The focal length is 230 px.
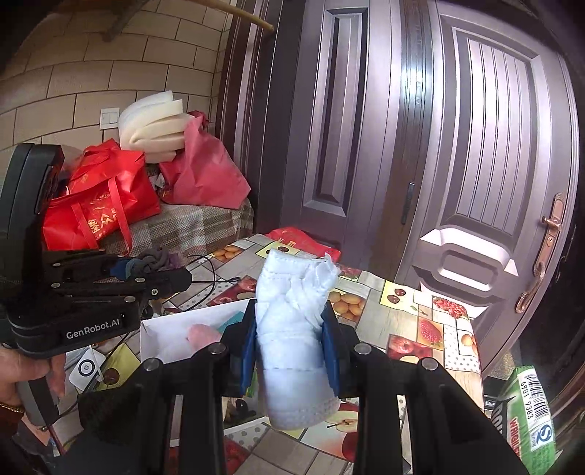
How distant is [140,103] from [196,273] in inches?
24.94

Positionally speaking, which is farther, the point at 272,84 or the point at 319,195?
the point at 319,195

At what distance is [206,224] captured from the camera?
0.742 metres

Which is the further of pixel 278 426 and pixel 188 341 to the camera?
pixel 188 341

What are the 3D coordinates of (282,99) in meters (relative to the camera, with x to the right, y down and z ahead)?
(-0.033, -0.641, 0.824)

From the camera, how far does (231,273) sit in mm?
624

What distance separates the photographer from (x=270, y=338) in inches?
3.59

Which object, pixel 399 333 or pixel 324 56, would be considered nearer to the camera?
pixel 399 333

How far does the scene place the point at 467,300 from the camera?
2.413 ft

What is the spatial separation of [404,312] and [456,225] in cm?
45.4

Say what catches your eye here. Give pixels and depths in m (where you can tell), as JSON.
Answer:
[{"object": "fruit-patterned table", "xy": [421, 322], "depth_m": 0.509}, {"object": "green packet", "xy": [527, 420]}, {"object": "folded white cloth", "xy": [293, 336], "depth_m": 0.090}]

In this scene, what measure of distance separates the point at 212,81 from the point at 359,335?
1.245 meters

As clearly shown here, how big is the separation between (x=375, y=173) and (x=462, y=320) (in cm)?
61.7

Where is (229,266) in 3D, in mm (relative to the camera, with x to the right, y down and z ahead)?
(-178, 56, 649)

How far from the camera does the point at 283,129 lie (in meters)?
0.909

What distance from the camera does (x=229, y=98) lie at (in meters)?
0.806

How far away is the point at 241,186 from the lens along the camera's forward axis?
787 millimetres

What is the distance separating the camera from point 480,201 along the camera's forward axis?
2.009ft
